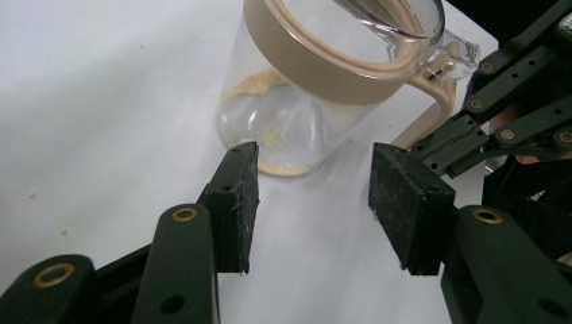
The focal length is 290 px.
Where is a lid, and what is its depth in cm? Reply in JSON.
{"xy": [348, 46], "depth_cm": 10.5}
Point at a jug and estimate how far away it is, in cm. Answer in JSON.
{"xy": [328, 54], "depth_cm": 10.1}
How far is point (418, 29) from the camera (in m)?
0.116
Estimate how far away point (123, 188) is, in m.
0.146
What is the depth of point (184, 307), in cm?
4.8
